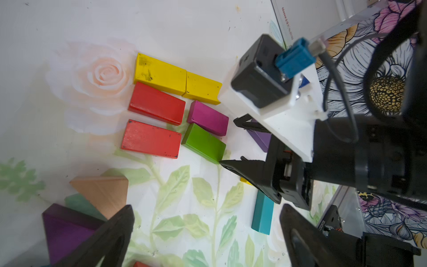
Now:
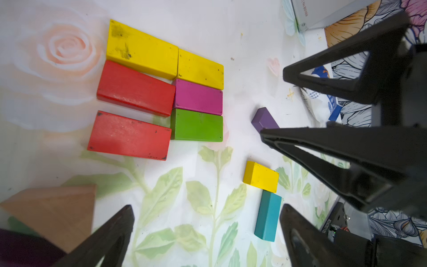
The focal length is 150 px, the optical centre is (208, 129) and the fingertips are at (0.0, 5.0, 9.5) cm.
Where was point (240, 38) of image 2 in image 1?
[235, 61]
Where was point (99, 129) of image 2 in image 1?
[129, 133]
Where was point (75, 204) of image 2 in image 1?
[116, 186]
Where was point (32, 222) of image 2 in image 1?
[89, 196]
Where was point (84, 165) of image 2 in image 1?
[116, 161]
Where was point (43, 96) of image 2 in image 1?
[90, 109]
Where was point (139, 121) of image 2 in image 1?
[158, 127]
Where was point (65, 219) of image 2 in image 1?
[109, 197]
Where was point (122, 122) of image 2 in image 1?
[145, 128]
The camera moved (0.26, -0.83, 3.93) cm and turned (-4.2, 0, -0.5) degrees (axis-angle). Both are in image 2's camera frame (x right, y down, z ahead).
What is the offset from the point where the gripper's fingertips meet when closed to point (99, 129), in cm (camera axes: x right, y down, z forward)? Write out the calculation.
Match in image 1: (129, 133)
Lens distortion: small
Corrected for the turn = (129, 133) rotated by (4.2, 0, 0.5) degrees = (129, 121)
Disparity in x = 129 - 99 = 30 px
Pixels from centre = 129 - 208 = -79 px
Depth = (focal length * move right - pixels from centre * move ahead) / disparity = (150 * 0.26 - (-79) * 3.93) / 30 = (39 - (-310.47)) / 30 = 349.47 / 30 = 11.6 cm
Right of the camera = (x - centre x) * depth / focal length = (99 - 208) * 11.6 / 150 = -8.4 cm
Down from the camera = (y - centre y) * depth / focal length = (129 - 129) * 11.6 / 150 = 0.0 cm
From the fingertips = (right, down, depth) - fingertips = (-8.4, 0.0, 11.6) - (0.0, 5.0, 9.5) = (-8.4, -5.0, 2.1) cm
If I closed now, would that point be between the fingertips? no
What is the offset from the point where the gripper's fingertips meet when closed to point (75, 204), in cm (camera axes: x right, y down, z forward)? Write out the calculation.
Match in image 1: (116, 186)
Lens distortion: small
Corrected for the turn = (116, 186) rotated by (4.2, 0, 0.5) degrees = (118, 173)
Disparity in x = 118 - 75 = 43 px
Pixels from centre = 118 - 208 = -90 px
Depth = (focal length * move right - pixels from centre * move ahead) / disparity = (150 * 0.26 - (-90) * 3.93) / 43 = (39 - (-353.7)) / 43 = 392.7 / 43 = 9.1 cm
Right of the camera ~ -8.2 cm
Down from the camera ~ 4.3 cm
From the fingertips = (right, down, depth) - fingertips = (-8.2, 4.3, 9.1) - (0.0, 5.0, 9.5) = (-8.2, -0.7, -0.4) cm
If I closed now, would that point be between the fingertips? no
